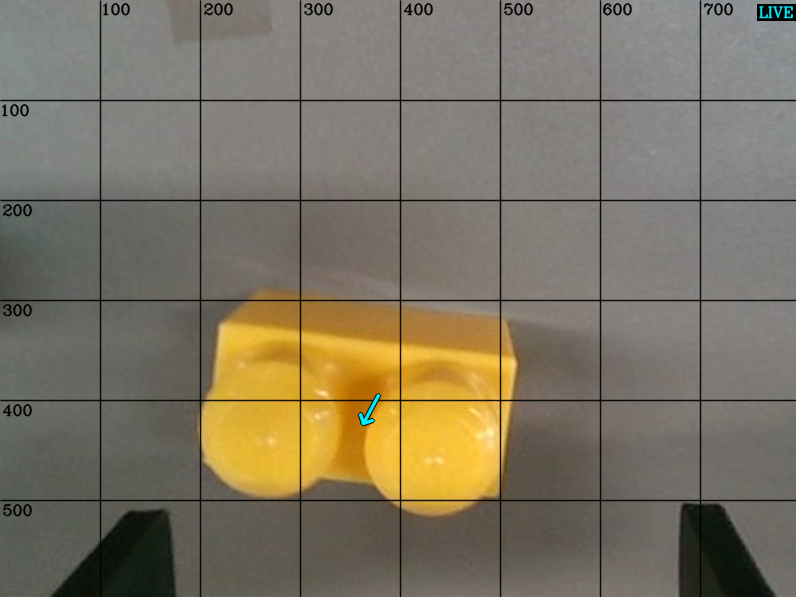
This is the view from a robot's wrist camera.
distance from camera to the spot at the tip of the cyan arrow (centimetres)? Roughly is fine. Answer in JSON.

{"answer_cm": 18}

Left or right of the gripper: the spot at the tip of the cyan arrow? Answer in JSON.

{"answer": "left"}

